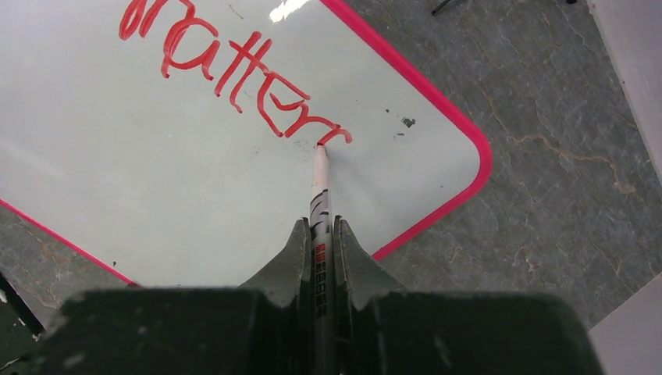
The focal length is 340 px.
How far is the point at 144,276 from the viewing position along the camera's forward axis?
0.971 feet

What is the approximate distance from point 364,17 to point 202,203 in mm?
265

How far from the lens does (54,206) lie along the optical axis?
26.9 centimetres

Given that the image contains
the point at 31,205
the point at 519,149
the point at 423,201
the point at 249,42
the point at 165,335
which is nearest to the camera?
the point at 165,335

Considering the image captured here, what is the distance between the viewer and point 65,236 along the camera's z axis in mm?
289

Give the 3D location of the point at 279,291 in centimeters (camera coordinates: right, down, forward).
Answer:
(-1.1, 2.2, 7.2)

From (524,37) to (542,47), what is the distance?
2.6 centimetres

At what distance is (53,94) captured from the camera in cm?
20.5

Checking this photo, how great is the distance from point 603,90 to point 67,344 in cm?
56.3

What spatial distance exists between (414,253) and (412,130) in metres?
0.251

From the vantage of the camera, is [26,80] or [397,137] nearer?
[397,137]

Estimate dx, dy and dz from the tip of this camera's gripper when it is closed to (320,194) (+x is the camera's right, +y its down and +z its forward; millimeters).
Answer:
(-2, -14, 3)

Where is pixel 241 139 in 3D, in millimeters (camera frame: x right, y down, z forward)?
(-50, -28, 191)

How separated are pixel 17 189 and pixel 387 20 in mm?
375

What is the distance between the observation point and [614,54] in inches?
16.79

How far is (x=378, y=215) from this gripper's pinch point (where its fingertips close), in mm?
56

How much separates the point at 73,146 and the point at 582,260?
0.559m

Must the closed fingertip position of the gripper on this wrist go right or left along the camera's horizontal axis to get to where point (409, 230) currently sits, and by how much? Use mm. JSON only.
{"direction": "right", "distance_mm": 48}

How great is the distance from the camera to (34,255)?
12.24 inches

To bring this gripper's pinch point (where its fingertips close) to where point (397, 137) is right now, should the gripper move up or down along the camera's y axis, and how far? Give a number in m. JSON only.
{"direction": "up", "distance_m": 0.042}

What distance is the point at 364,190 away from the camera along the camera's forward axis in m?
0.190

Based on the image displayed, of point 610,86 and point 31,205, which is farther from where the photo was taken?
point 610,86

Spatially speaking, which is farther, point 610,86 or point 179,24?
point 610,86

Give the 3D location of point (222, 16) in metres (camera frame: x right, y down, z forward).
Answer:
(-0.050, -0.081, 0.157)

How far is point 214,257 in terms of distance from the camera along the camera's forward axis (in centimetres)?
25.6

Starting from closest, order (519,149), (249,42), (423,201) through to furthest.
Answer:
(249,42) < (423,201) < (519,149)

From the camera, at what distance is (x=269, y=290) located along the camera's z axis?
0.073 meters
